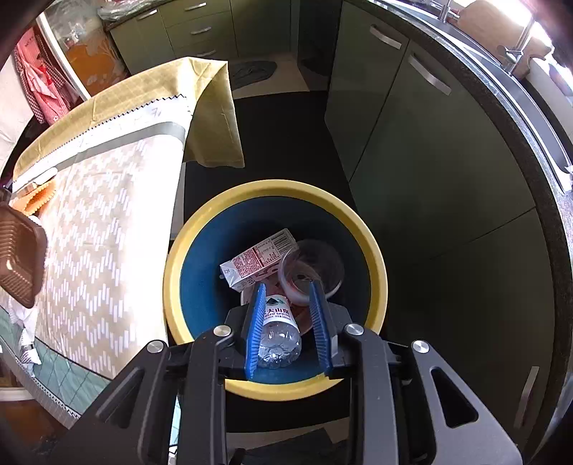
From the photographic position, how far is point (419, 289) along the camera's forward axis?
0.481 m

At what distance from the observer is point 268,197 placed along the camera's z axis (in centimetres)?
24.6

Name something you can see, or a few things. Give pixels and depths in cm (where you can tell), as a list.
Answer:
- pink carton (260, 259): 30.2 cm
- clear cup (313, 270)
- yellow-rimmed blue bin (179, 272): 21.5 cm
- clear water bottle (278, 329)

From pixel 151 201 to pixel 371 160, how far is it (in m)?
0.645

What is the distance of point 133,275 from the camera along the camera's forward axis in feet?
0.541

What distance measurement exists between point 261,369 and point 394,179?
1.766 ft

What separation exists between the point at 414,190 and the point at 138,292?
1.791 feet

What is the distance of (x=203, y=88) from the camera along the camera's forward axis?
10.72 inches

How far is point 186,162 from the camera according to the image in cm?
100.4

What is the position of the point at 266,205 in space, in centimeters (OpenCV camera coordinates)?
(-2.1, -3.7, 25.7)

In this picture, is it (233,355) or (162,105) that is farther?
(162,105)

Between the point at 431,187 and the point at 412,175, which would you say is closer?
the point at 431,187

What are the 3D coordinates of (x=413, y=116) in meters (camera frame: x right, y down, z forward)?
(0.282, -0.261, 0.369)

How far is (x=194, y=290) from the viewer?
246 mm

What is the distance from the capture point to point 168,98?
22.7 centimetres

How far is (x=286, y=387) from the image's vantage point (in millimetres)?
180

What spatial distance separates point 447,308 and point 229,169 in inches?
38.73

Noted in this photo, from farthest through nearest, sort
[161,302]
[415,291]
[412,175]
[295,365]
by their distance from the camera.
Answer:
[415,291], [412,175], [295,365], [161,302]
